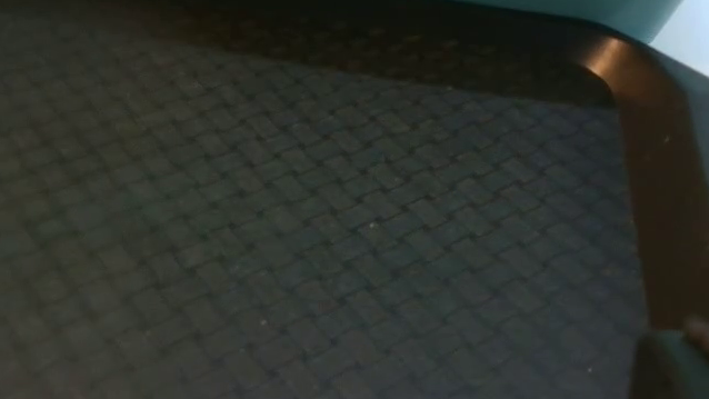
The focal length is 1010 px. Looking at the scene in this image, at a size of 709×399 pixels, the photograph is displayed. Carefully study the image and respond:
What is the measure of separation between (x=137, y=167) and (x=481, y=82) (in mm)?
136

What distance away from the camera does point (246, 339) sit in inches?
11.15

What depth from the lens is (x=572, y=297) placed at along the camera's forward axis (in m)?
0.309

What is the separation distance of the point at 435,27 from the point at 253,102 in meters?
0.087

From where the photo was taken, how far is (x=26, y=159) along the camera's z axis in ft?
1.071

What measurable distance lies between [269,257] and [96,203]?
0.058 metres

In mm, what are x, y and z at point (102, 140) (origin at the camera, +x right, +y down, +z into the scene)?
(-84, -20, 337)

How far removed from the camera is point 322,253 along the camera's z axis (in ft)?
1.018

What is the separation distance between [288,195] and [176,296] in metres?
0.055

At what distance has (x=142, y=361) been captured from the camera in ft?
0.899

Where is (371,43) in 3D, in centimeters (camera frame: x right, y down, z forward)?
(0.7, -6.1, 39.4)

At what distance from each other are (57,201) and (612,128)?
199mm

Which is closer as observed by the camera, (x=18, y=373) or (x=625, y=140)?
(x=18, y=373)

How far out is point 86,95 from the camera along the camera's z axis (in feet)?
1.159

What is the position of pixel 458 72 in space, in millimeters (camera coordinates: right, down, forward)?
(40, -49, 386)

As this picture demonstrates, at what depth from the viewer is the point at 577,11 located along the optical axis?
406 mm

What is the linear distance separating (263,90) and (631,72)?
140 mm

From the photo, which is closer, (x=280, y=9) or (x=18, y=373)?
(x=18, y=373)

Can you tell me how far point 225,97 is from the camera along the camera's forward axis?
36.0 cm

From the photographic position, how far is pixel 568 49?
0.398 metres
